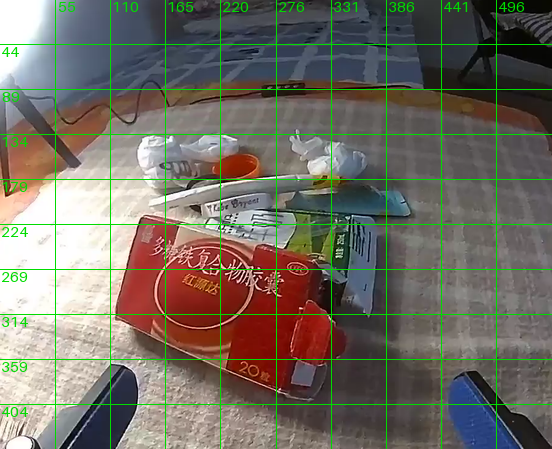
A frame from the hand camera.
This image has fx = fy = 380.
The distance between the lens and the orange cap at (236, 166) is 383 mm.
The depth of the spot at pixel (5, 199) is 483 mm.
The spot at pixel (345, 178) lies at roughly 314 mm from the camera.
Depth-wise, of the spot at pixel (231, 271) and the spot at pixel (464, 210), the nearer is the spot at pixel (231, 271).
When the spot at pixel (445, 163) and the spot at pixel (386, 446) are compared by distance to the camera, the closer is the spot at pixel (386, 446).
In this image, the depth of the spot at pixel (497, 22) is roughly 881 mm.
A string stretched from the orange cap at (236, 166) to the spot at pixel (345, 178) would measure 122 mm.
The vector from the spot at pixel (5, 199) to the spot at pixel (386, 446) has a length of 602 mm.
